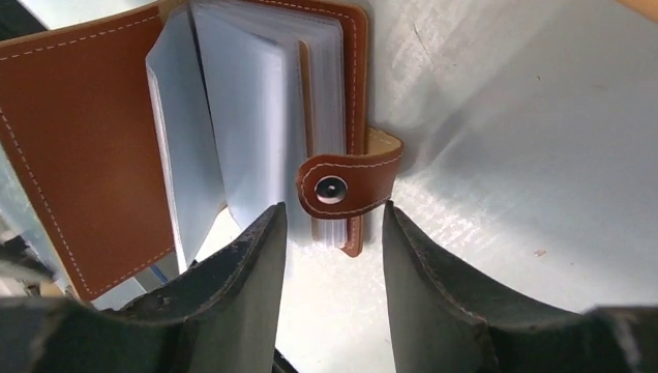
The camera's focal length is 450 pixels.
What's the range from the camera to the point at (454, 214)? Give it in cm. That's 15.4 cm.
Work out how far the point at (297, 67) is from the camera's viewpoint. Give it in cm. Approximately 12.8 cm.
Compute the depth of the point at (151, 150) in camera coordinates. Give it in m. That's 0.161 m.
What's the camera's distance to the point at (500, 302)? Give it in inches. I'd estimate 2.9 in.
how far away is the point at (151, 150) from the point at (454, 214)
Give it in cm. It comes to 11.0 cm.
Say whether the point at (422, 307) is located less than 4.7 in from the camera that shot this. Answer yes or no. yes
